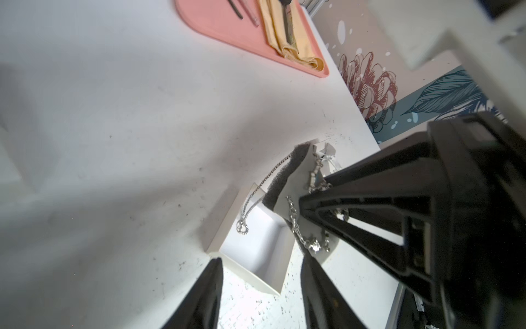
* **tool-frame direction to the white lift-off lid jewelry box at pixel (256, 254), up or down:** down
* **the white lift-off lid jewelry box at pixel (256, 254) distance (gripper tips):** 0.113 m
